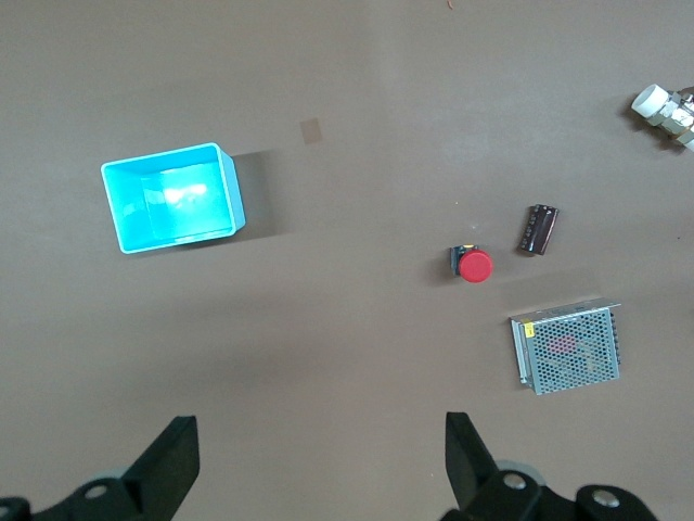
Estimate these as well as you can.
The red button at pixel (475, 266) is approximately 39 mm in width.
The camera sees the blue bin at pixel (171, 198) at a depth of 564 mm.
